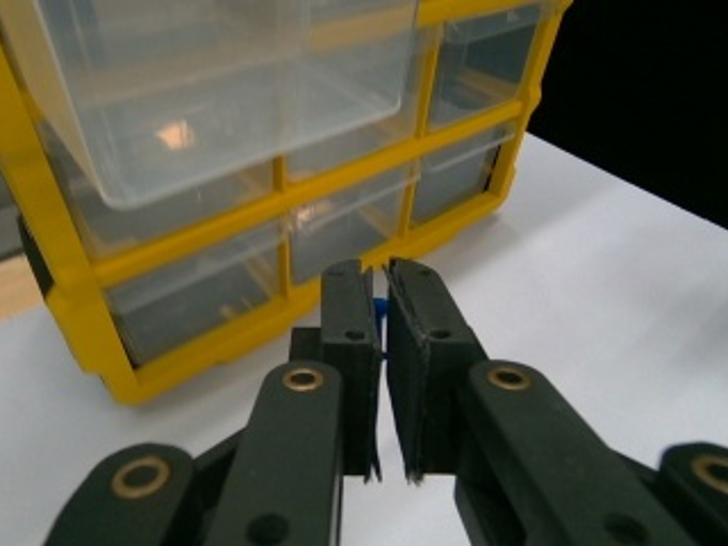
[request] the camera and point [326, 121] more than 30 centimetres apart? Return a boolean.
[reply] false
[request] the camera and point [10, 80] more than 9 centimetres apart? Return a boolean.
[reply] true
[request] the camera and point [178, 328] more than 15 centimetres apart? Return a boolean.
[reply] true
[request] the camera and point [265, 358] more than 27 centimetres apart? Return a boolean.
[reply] true
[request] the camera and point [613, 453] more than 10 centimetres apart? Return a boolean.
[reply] false
